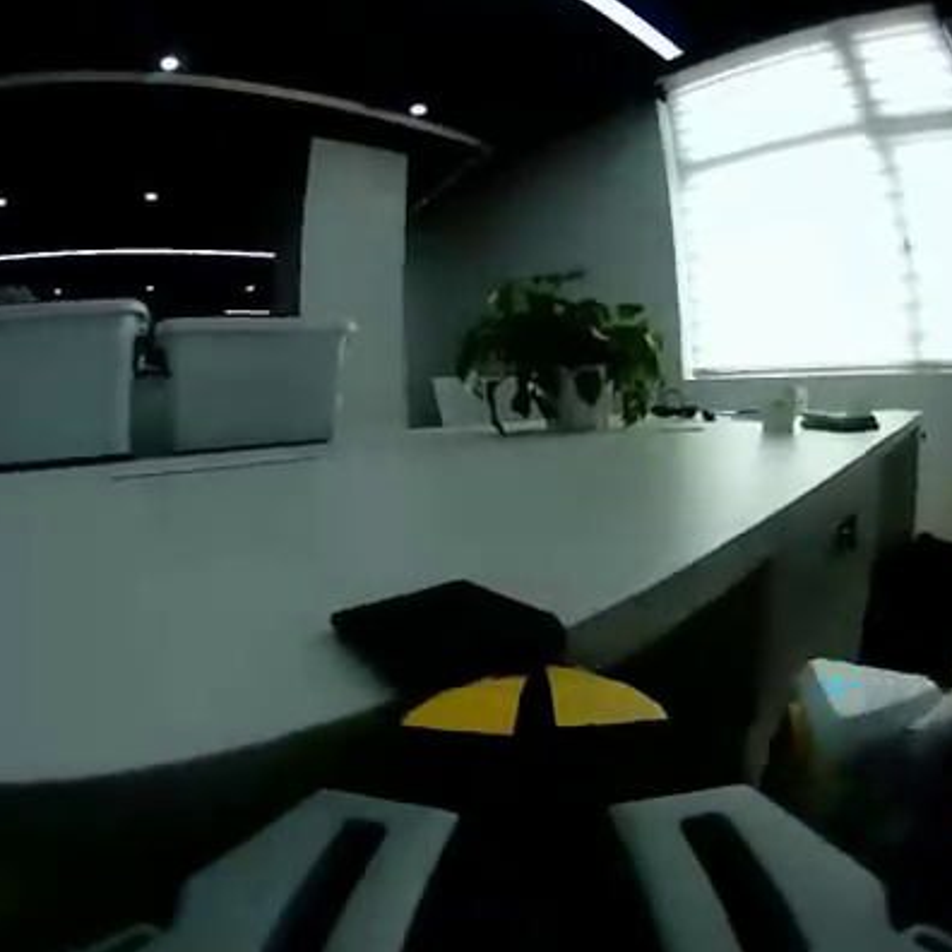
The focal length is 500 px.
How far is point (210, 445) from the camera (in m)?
0.81
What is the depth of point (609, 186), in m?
3.03
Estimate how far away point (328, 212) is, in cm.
305.7
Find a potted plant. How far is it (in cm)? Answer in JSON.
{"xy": [575, 357], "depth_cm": 96.3}
